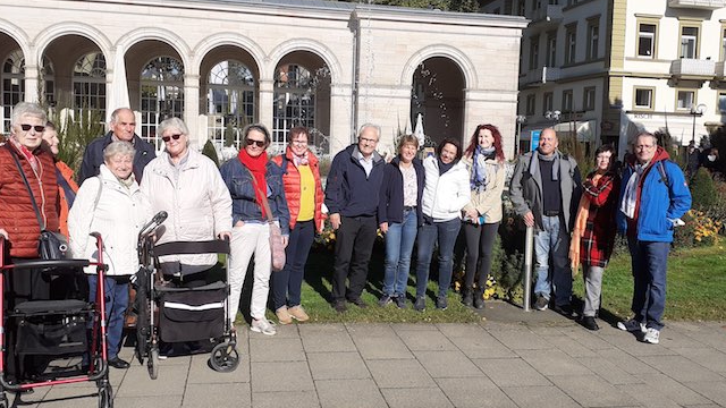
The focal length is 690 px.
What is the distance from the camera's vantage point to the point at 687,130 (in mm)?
39952

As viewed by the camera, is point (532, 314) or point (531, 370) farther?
point (532, 314)

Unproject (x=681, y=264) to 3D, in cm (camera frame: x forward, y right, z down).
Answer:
(1053, 488, 93)

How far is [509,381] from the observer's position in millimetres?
5338

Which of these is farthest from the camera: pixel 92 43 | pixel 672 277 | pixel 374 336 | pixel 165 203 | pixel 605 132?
pixel 605 132

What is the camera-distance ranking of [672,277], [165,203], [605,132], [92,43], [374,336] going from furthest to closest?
1. [605,132]
2. [92,43]
3. [672,277]
4. [374,336]
5. [165,203]

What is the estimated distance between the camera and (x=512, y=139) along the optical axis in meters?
27.1

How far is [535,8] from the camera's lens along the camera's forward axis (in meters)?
48.2

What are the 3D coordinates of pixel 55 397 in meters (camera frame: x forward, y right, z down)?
(4.74, -2.10, 1.32)

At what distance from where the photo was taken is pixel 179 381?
5133 mm

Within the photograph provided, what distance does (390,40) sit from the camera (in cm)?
2499

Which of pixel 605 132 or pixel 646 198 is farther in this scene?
pixel 605 132

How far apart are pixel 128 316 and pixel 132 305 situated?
11 cm

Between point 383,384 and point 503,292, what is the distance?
10.9 ft

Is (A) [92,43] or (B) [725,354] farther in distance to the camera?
(A) [92,43]

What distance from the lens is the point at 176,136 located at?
543 cm

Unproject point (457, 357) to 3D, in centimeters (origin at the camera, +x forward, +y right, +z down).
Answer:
(590, 81, 131)

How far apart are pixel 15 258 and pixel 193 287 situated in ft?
4.25

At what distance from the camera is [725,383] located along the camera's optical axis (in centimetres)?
545

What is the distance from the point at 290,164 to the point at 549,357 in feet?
9.74

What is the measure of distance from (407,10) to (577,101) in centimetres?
2109

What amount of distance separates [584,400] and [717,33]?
4190 centimetres

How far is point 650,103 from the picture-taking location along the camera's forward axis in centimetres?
4007
